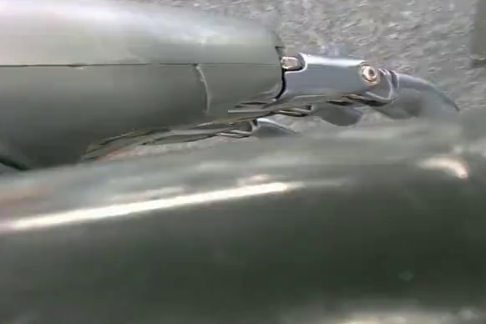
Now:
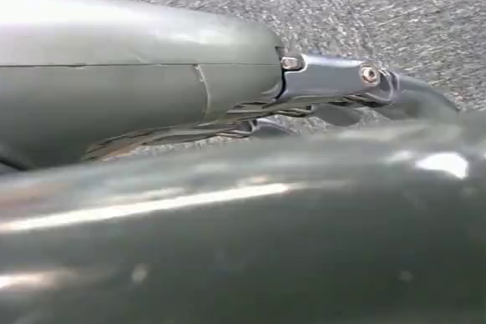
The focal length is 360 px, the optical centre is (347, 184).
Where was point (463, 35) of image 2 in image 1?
[438, 52]
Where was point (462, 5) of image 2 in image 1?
[437, 22]
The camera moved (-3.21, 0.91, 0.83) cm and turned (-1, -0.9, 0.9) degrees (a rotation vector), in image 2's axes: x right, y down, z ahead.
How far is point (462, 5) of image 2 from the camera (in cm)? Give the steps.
Match in image 1: (437, 22)
Lens distortion: small
Corrected for the turn = (437, 22) rotated by (1, 0.9, -0.9) degrees = (441, 12)
Disparity in x = 441 - 462 = -21 px
Pixels from centre = 441 - 347 = 94 px
Depth = (focal length * move right - pixels from centre * move ahead) / disparity = (360 * (-3.21) - 94 * 0.83) / (-21) = (-1155.6 - 78.02) / (-21) = -1233.62 / (-21) = 58.7 cm
